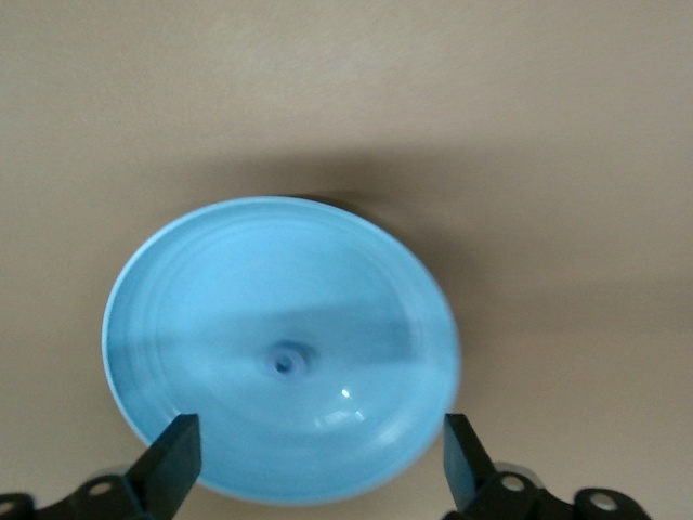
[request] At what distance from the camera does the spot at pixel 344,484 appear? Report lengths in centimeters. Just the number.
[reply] 26.2
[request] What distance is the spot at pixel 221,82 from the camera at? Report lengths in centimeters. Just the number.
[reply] 20.6
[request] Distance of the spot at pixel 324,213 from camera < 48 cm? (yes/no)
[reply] yes
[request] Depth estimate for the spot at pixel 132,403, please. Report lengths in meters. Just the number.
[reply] 0.242
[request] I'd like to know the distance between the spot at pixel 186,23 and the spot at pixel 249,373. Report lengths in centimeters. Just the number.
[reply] 19.0
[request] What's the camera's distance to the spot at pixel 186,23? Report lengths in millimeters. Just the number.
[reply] 197
